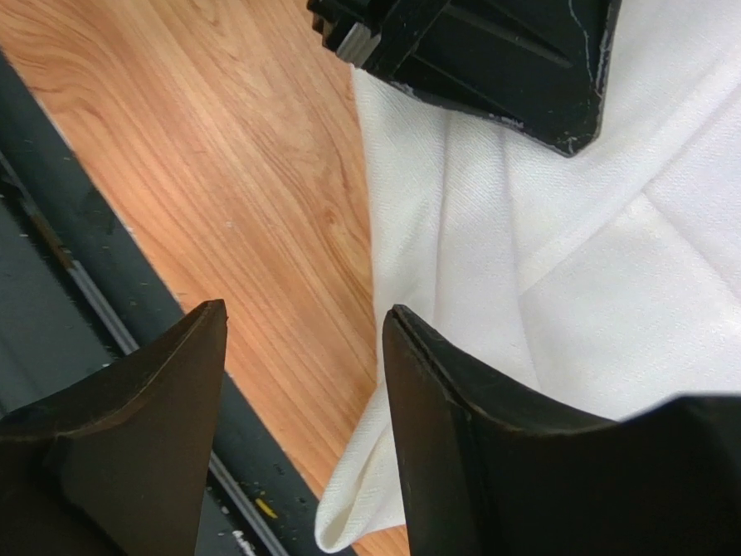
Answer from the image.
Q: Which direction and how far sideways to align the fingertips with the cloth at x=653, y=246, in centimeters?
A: For the cloth at x=653, y=246: 12.8 cm to the right.
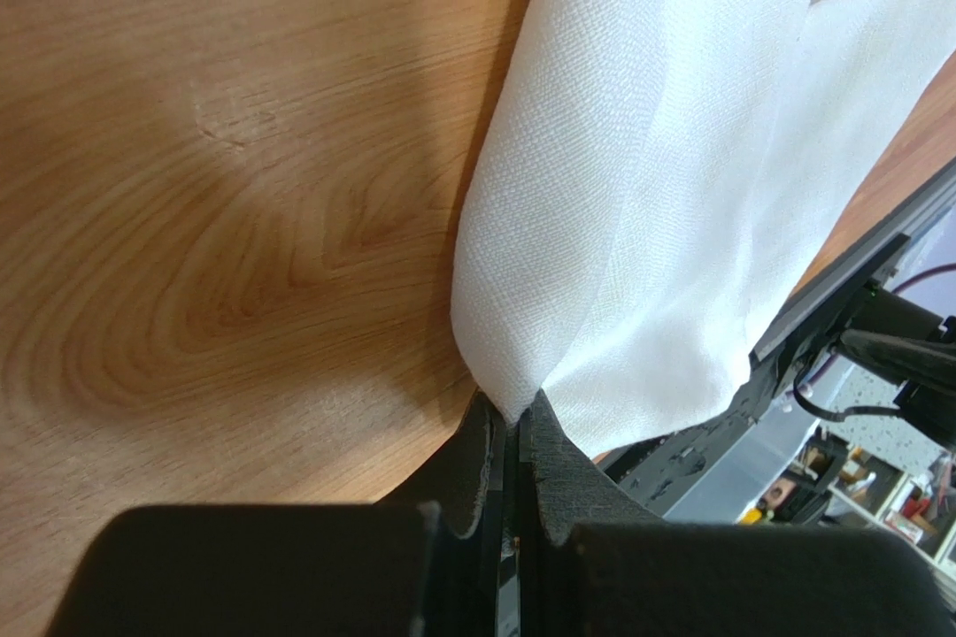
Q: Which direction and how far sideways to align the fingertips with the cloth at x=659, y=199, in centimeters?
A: For the cloth at x=659, y=199: 3.8 cm to the right.
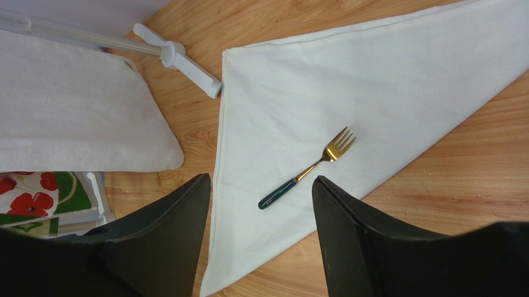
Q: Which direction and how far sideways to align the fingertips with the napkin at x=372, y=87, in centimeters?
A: For the napkin at x=372, y=87: 13.8 cm to the right.
